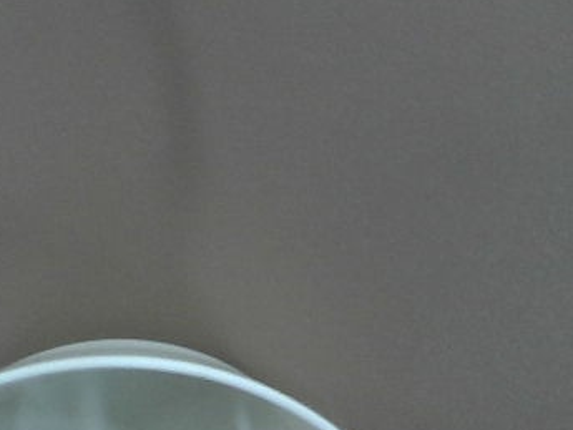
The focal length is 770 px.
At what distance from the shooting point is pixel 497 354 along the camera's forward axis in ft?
0.598

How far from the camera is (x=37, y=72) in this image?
158mm

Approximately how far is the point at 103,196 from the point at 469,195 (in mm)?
80

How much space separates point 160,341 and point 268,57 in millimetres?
66

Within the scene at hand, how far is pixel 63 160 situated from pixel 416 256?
0.263 feet

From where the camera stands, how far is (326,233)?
17.2cm

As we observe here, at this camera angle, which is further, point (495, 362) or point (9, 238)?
point (495, 362)

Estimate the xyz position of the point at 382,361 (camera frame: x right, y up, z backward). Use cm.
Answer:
(2.1, -3.3, -17.8)

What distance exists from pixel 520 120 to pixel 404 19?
0.034 m

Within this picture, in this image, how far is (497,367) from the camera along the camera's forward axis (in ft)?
0.599

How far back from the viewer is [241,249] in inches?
6.69

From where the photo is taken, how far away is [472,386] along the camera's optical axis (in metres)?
0.182

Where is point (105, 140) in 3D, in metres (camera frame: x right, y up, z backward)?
(-0.039, 0.016, -0.162)

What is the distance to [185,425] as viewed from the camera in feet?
0.545

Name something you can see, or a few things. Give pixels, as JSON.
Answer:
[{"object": "white bowl", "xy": [87, 364]}]

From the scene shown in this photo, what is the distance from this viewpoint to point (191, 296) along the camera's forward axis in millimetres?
170

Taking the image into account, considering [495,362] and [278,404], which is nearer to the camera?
[278,404]
